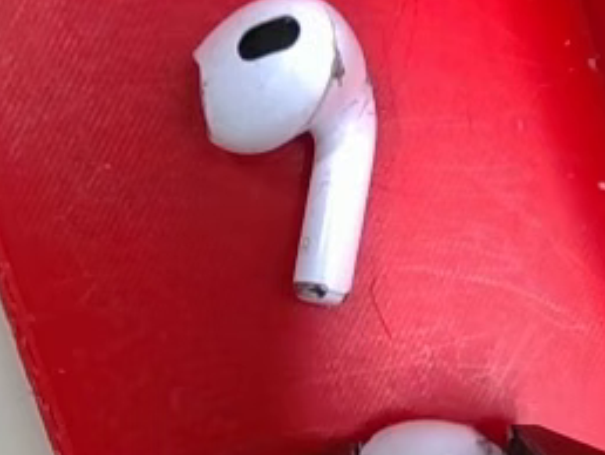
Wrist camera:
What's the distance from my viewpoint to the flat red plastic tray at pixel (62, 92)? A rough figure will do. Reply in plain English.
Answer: In this image, the depth of the flat red plastic tray at pixel (62, 92) is roughly 11 centimeters.
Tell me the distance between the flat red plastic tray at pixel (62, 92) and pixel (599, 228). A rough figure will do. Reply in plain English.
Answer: A straight line from the flat red plastic tray at pixel (62, 92) to pixel (599, 228) would be 7 centimeters long.
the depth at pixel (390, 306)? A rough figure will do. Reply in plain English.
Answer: The distance from the camera to pixel (390, 306) is 11 centimeters.
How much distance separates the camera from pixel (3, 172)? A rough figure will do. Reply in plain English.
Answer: The photo places pixel (3, 172) at a depth of 11 centimeters.
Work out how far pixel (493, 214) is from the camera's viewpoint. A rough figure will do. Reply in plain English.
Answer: The depth of pixel (493, 214) is 11 centimeters.
